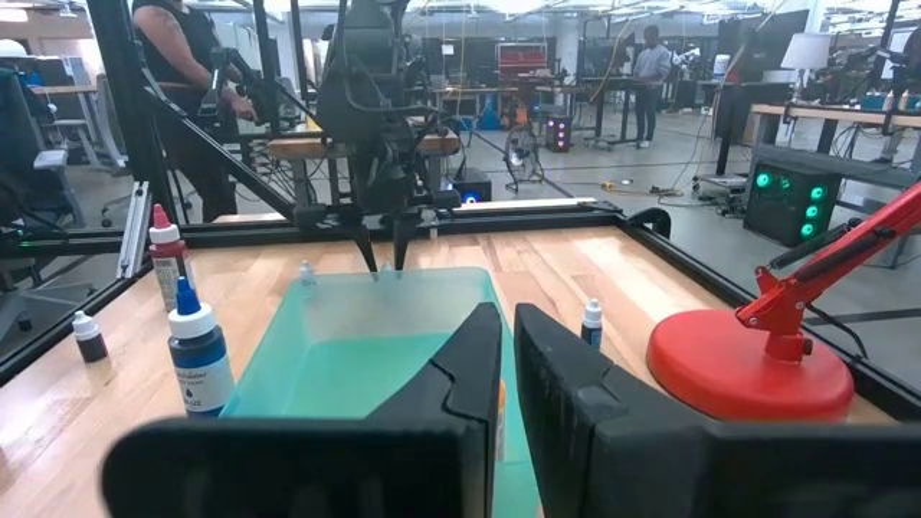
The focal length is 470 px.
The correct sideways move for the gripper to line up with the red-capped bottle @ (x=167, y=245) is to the left.
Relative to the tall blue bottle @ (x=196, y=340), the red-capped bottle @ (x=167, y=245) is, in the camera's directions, 0.076 m left, 0.060 m up and 0.092 m forward.
